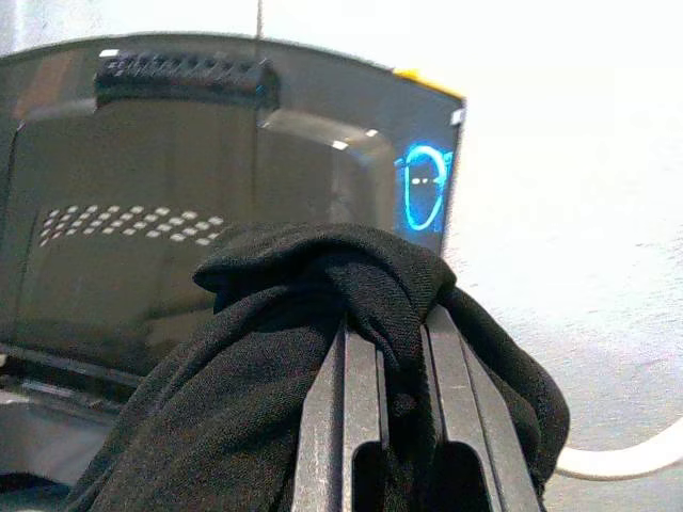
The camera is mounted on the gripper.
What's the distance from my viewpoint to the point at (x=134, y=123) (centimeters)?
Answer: The camera is 34.2 centimeters from the point at (x=134, y=123).
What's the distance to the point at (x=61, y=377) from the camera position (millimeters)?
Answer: About 372 millimeters.
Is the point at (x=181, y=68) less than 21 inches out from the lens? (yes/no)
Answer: Yes
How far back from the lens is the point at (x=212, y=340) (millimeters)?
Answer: Roughly 105 millimeters from the viewpoint.
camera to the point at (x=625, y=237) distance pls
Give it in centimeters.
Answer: 41.8 centimeters.
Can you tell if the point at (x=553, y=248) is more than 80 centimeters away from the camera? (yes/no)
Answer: No
